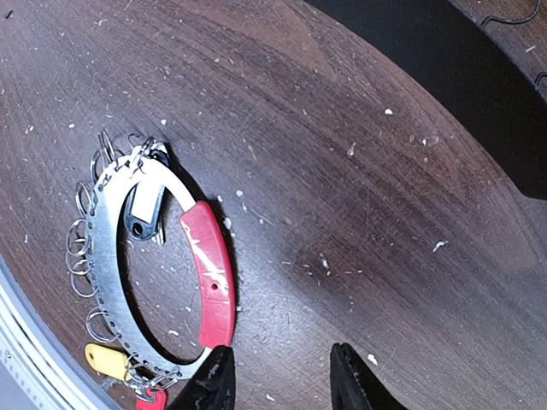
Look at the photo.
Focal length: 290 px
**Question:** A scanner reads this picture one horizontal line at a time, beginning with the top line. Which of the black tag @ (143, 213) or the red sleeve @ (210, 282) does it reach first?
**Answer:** the black tag

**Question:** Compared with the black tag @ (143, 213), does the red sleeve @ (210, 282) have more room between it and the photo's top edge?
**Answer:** yes

